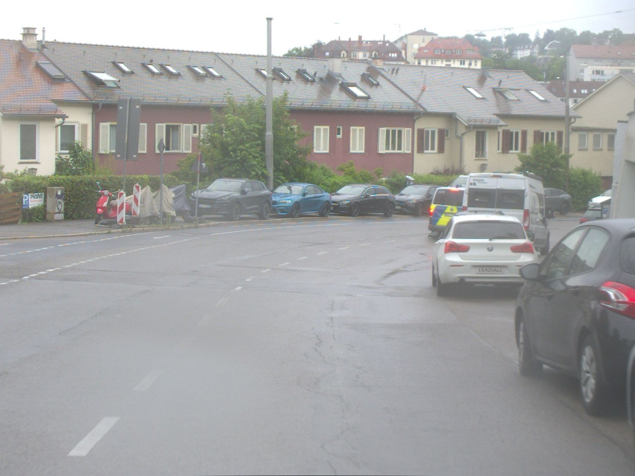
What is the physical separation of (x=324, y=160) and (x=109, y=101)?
10635mm

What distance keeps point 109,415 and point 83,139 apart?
53352mm

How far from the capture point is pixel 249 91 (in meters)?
71.2

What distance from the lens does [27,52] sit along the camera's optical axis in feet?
213

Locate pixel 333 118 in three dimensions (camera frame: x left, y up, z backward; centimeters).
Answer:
(-90, 655, -7496)

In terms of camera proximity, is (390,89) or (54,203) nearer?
(54,203)

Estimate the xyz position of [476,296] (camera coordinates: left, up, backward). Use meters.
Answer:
(-2.75, -1.01, -23.67)

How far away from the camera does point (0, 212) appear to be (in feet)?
150

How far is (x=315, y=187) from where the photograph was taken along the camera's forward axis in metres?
57.1

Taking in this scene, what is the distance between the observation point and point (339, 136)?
247 feet

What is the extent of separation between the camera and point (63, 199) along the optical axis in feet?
149

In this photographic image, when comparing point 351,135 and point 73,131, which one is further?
point 351,135

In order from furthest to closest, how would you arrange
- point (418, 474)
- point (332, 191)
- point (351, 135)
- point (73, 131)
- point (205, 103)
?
point (351, 135) > point (205, 103) > point (73, 131) > point (332, 191) > point (418, 474)

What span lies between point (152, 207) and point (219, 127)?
81.5 feet

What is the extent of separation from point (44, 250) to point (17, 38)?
119 feet

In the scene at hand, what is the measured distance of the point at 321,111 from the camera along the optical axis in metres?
74.3

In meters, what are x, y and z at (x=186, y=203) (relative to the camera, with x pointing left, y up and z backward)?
(4.72, 1.24, -49.08)

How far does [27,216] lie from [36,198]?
2.21 feet

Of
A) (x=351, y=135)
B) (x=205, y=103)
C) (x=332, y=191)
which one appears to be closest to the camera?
(x=332, y=191)

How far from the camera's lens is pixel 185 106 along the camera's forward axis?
6766 centimetres

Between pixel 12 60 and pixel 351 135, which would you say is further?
pixel 351 135

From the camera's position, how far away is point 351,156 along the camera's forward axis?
76.2 metres

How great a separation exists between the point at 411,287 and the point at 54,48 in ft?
146
